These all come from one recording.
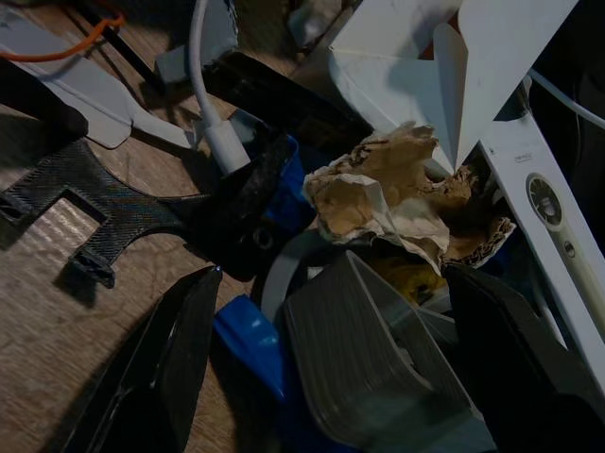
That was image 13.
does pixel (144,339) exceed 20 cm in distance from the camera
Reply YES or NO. NO
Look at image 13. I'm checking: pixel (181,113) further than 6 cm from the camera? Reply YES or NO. YES
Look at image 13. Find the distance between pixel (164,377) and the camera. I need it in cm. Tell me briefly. That's 6.8 cm.
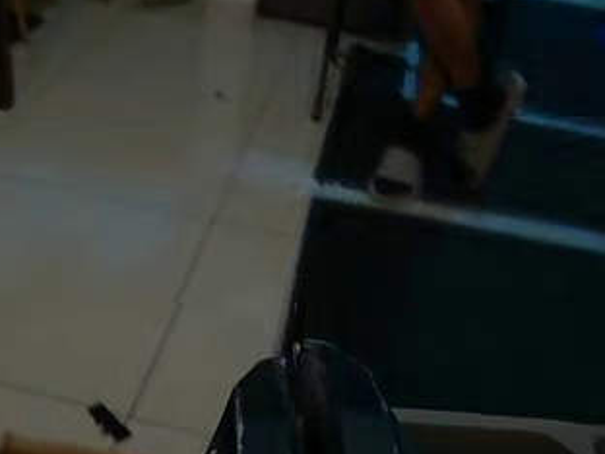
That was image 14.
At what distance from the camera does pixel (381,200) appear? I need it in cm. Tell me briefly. It's roughly 159.7 cm from the lens.
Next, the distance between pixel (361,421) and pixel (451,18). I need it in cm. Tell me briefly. About 151.1 cm apart.
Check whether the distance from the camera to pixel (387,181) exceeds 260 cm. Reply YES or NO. NO
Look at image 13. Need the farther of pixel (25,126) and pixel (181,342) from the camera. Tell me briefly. I'd go with pixel (25,126).
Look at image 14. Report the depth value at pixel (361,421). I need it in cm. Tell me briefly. Roughly 8.2 cm.
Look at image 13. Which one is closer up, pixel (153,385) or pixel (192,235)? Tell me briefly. Pixel (153,385), by the look of it.
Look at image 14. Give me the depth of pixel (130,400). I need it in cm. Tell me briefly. Looks like 106.9 cm.
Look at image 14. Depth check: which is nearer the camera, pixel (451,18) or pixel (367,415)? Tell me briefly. Pixel (367,415), it seems.
